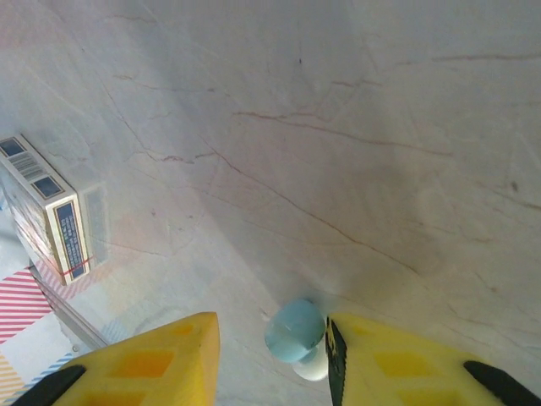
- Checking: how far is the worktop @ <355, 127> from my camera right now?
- 6.4 cm.
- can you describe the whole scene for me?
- the view looks onto a pale greyish surface with brown marble-like veins running across it. two yellow gripper fingers come in from the bottom, with a small rounded light blue and white object near their tips. on the left there's a small box with dark blue printed panels and a barcode, and below it some colourful striped material.
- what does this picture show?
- a yellow two-fingered gripper is over a pale marble-look surface, with a small light blue and white rounded object by its fingers and a printed box off to the left.
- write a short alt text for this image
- yellow gripper fingers near a small light blue and white object on a veined, marble-look surface.
